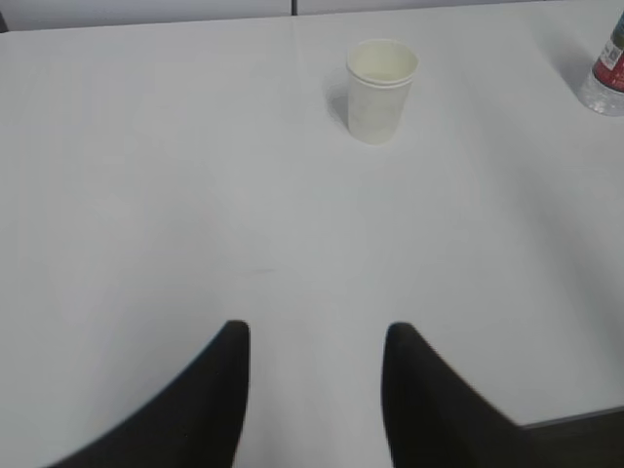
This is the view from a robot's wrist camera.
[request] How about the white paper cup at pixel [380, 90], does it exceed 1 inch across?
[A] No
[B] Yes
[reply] B
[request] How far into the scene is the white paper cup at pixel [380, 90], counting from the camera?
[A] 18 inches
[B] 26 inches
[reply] A
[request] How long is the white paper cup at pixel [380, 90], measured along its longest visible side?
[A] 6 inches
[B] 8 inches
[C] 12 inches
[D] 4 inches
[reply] D
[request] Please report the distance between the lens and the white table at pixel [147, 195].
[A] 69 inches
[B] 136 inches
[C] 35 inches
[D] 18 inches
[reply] D
